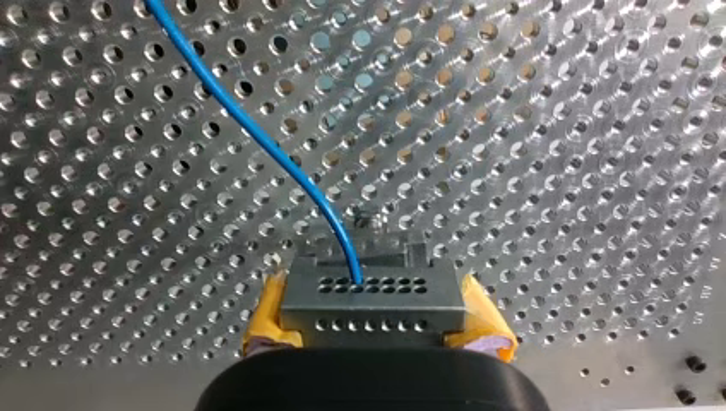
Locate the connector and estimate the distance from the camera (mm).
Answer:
[372,297], 118 mm

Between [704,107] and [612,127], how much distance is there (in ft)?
0.151

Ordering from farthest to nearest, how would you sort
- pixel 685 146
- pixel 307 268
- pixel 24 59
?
pixel 685 146, pixel 24 59, pixel 307 268

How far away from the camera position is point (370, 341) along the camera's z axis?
4.62 inches

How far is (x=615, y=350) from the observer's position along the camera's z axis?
0.339 meters

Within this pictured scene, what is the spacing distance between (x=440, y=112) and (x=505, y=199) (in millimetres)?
63

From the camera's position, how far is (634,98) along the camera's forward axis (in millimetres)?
263

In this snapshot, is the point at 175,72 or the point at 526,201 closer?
the point at 175,72

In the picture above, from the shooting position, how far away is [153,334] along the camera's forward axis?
0.329 m

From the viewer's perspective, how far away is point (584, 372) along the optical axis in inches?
13.75

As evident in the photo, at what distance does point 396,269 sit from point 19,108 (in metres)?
0.238

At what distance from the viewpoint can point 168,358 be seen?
0.339m

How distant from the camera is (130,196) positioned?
28.6cm

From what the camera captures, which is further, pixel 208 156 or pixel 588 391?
pixel 588 391

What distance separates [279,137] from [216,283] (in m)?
0.102

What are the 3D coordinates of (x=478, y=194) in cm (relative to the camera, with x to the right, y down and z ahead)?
(6.3, -1.4, 28.7)

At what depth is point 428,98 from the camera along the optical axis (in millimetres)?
263

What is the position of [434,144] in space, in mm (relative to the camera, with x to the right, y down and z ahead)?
(37, -40, 273)

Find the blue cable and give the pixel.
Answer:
(257, 136)
